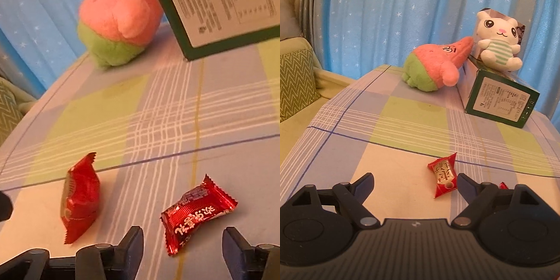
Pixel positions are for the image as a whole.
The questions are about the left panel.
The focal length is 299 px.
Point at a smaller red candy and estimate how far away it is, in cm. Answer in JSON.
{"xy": [197, 213], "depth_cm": 18.6}
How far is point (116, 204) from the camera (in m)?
0.24
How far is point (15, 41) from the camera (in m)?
1.06
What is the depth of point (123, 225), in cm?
22.2
